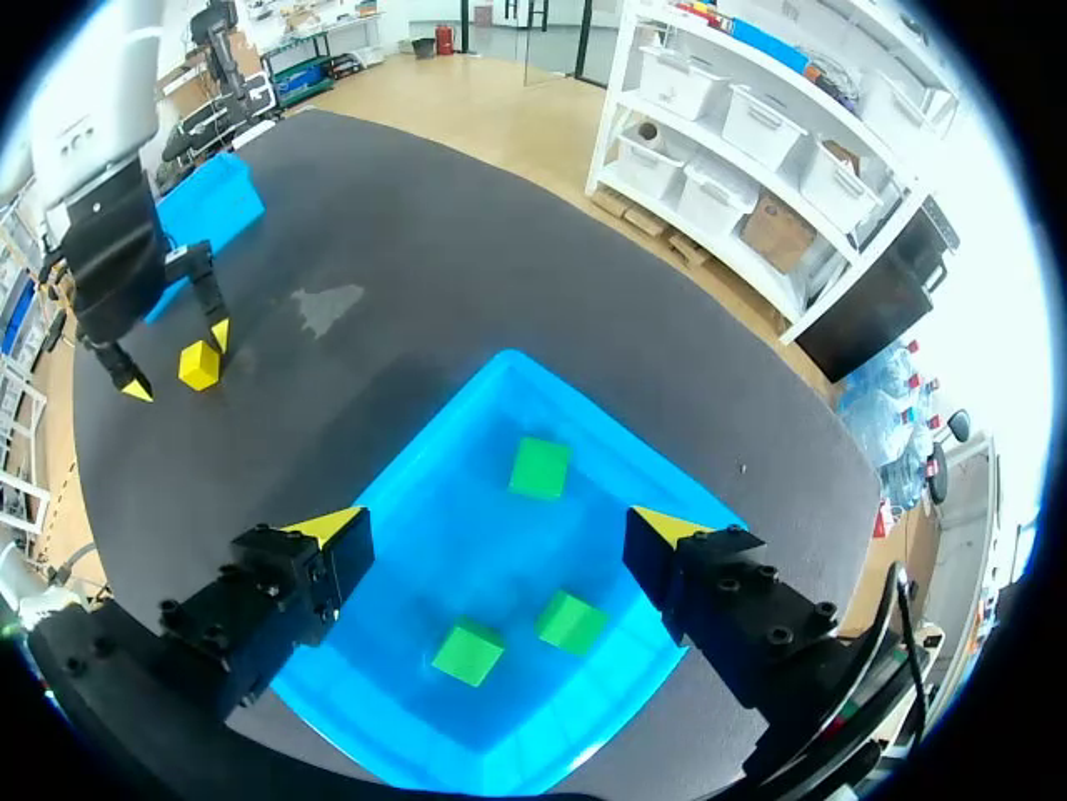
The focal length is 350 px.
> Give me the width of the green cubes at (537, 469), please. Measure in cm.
It's about 3.0 cm across.
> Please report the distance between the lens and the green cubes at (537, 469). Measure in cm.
Looks like 19.6 cm.
